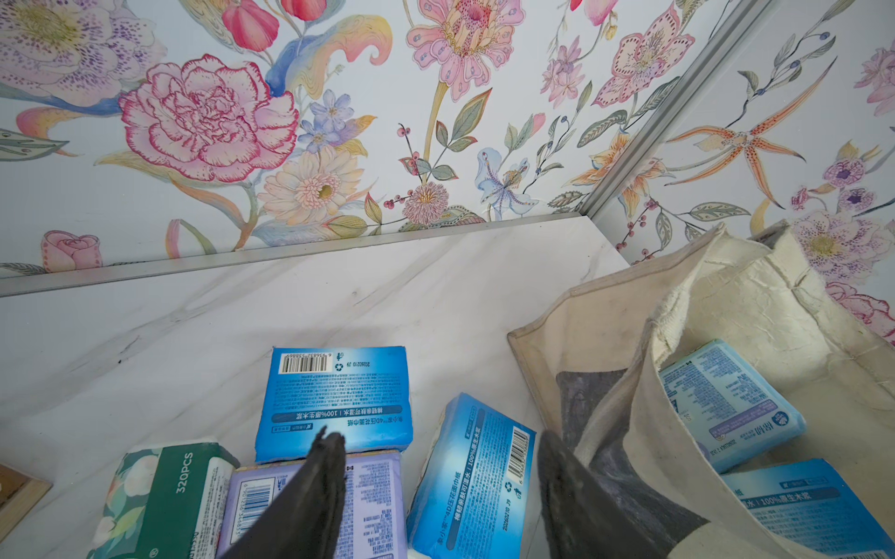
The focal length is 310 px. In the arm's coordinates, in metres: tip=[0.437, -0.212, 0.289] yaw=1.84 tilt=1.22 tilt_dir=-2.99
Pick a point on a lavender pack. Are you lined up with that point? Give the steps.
Lavender pack: at (375, 508)
Spot straight below the gripper: (360, 526)
Error right in the image ≈ 0.011 m
Error up in the image ≈ 0.011 m
Image right, in the arm's axes = (cos(yaw), sin(yaw)) = (cos(1.84), sin(1.84)) = (-0.266, 0.964)
Image up, in the arm's axes = (-sin(yaw), cos(yaw)) = (-0.964, -0.266)
Move = error right · image right + error up · image up = 0.011 · (-0.266, 0.964) + 0.011 · (-0.964, -0.266) = (-0.014, 0.008) m
Goal = tip + move = (0.437, -0.212) + (-0.014, 0.008) = (0.423, -0.204) m
Distance to move = √((-0.014)² + 0.008²) = 0.016 m
Lined up (within 0.02 m)? 0.016 < 0.02, so yes
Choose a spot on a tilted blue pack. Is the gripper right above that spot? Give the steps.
Tilted blue pack: at (474, 474)
Spot straight below the gripper: (360, 526)
Error right in the image ≈ 0.095 m
Error up in the image ≈ 0.037 m
Image right, in the arm's axes = (cos(yaw), sin(yaw)) = (cos(1.84), sin(1.84)) = (-0.266, 0.964)
Image up, in the arm's axes = (-sin(yaw), cos(yaw)) = (-0.964, -0.266)
Move = error right · image right + error up · image up = 0.095 · (-0.266, 0.964) + 0.037 · (-0.964, -0.266) = (-0.061, 0.082) m
Goal = tip + move = (0.437, -0.212) + (-0.061, 0.082) = (0.376, -0.130) m
Distance to move = √((-0.061)² + 0.082²) = 0.102 m
Lined up (within 0.02 m)? 0.102 ≥ 0.02, so no
